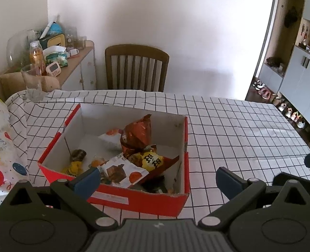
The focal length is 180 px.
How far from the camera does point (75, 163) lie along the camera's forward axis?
0.361 metres

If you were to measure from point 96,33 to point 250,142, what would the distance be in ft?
3.652

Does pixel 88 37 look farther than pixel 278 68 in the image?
No

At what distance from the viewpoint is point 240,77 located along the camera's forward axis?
1.320m

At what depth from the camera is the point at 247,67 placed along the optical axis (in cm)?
125.9

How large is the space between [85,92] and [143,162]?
437 millimetres

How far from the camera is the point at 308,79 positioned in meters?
1.625

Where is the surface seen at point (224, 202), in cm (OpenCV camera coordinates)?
(15.6, 17.1, 35.7)

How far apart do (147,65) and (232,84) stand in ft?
2.360

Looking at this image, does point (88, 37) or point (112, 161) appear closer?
point (112, 161)

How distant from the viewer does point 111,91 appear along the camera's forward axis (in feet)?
2.199

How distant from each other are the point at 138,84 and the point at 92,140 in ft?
2.868

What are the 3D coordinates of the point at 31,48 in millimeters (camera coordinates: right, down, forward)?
(-518, -325, 570)

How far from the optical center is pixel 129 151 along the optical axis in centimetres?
38.5

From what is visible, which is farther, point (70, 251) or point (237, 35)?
point (237, 35)

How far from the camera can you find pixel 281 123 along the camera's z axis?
619 mm

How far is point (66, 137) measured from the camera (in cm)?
36.8
